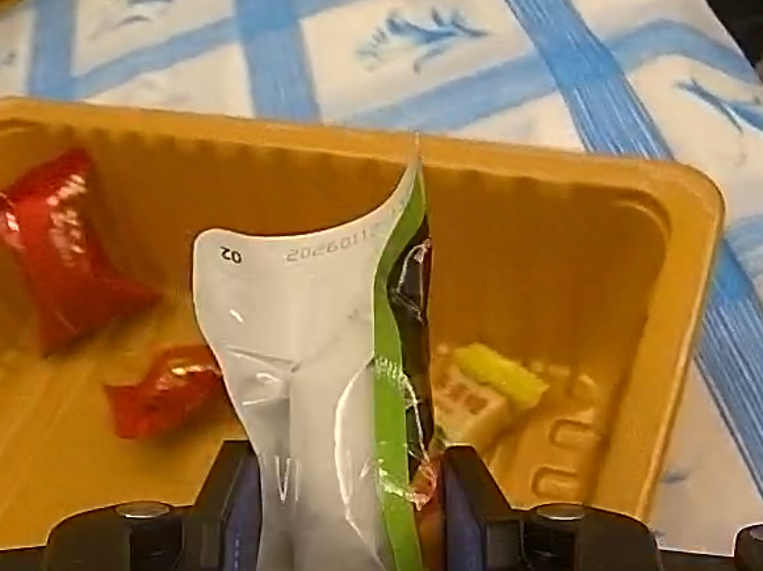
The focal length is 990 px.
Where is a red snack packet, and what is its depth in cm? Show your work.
Location: (40, 217)
Opposite edges: (21, 174), (98, 328)
Size in the image = √((98 − 21)² + (328 − 174)²) = 172 px
Real size ≈ 6.1 cm
Distance from the camera = focal length × real size / size in the image = 990 × 6.1 / 172 = 35.1 cm
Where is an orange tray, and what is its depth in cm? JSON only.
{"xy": [573, 264], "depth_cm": 27.0}
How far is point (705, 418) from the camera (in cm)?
26.8
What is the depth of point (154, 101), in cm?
44.7
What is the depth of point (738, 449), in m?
0.26
